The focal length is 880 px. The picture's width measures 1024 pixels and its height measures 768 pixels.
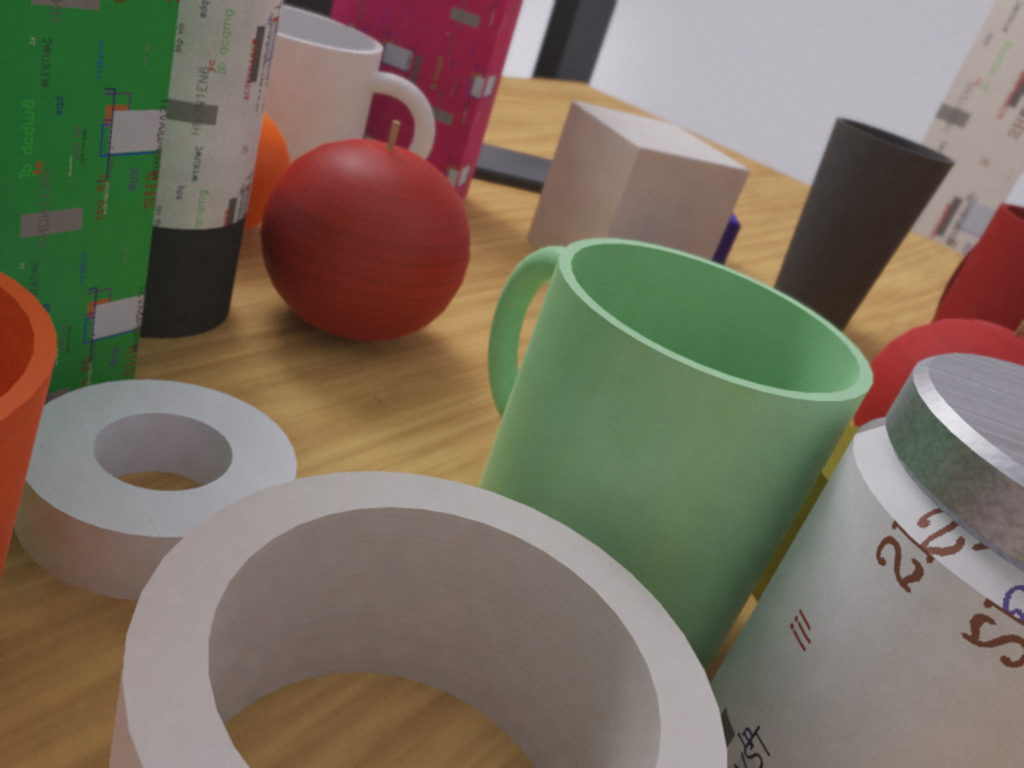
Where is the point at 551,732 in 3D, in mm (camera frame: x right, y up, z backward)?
(8, -74, -187)

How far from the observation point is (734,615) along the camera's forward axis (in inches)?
8.80

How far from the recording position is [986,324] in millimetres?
340

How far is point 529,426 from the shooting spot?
0.209m

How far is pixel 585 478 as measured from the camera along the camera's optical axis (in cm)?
19.7

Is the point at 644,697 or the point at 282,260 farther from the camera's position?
the point at 282,260

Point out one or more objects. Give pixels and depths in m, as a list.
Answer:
- cup (857,216): 0.473 m
- mug (665,419): 0.184 m

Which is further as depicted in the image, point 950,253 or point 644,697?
point 950,253

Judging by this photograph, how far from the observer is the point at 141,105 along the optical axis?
0.712 ft

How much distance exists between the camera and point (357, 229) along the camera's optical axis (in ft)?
0.951

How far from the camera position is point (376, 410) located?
0.297 m

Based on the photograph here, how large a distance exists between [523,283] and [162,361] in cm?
11.9

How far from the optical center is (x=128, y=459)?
0.230m

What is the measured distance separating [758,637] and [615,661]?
41mm

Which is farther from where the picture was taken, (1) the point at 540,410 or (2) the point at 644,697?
(1) the point at 540,410

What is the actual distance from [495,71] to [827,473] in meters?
0.317

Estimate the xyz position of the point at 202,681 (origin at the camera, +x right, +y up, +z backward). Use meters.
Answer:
(-0.045, -0.043, -0.128)

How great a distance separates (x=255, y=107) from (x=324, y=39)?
0.218 m
